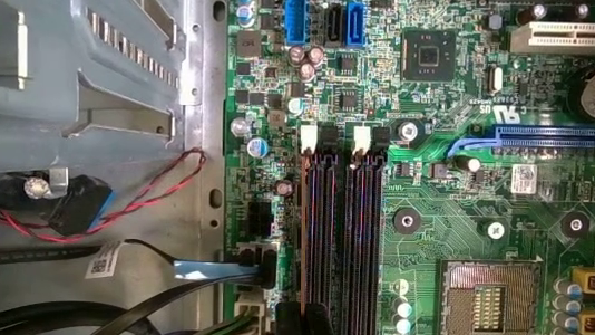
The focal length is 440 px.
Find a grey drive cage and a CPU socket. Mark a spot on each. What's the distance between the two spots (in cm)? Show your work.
Grey drive cage: pixel (47, 20), depth ≈ 7.5 cm
CPU socket: pixel (487, 305), depth ≈ 19.4 cm
Gap across the image ≈ 15.8 cm
Depth gap = 19.4 − 7.5 = 11.9 cm
Distance = √(gap across the image² + depth gap²) = √(15.8² + 11.9²) = 19.8 cm
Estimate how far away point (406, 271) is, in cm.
19.3
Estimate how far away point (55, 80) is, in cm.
7.7
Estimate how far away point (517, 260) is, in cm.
19.2
